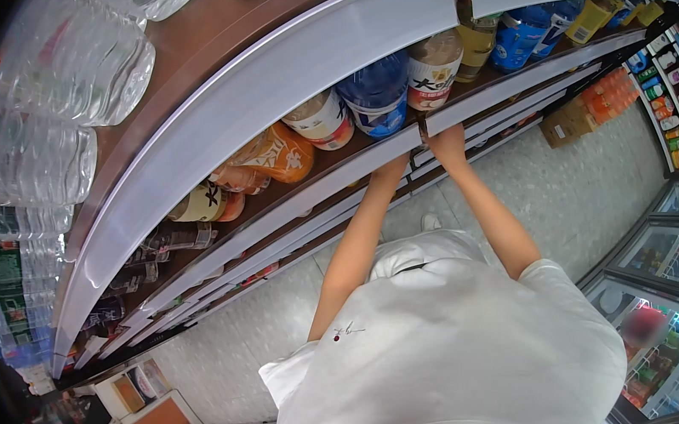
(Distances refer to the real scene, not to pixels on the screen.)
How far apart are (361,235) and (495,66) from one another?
1.141 ft

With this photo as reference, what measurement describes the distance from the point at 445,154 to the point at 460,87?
128mm

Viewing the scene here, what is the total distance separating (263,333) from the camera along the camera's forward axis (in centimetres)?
151.4

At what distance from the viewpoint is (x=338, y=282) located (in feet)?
1.326

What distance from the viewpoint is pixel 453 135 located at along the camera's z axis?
0.409 meters

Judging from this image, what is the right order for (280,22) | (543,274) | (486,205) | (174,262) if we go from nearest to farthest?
1. (280,22)
2. (543,274)
3. (486,205)
4. (174,262)

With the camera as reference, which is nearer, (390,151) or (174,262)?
(390,151)

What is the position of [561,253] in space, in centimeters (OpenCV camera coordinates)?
(127.4, 24.6, 110.4)

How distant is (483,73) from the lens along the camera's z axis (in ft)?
0.992

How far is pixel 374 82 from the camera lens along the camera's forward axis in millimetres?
207

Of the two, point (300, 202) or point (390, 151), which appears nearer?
point (390, 151)

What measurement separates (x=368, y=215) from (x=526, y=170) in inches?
48.60

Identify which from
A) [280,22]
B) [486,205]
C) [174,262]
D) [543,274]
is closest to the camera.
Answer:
[280,22]

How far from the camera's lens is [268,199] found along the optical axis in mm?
394

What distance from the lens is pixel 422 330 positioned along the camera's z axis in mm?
244

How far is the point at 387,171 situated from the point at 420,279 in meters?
0.192

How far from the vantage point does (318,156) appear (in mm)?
363

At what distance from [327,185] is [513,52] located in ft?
1.118

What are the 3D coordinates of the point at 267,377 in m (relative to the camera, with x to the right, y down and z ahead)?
(-0.092, 0.198, 0.264)

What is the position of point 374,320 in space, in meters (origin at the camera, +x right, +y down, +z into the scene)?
(0.038, 0.123, 0.280)

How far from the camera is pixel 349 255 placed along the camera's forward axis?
42.2 centimetres

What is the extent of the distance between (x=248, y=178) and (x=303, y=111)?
0.137 m

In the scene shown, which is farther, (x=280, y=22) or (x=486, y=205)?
(x=486, y=205)
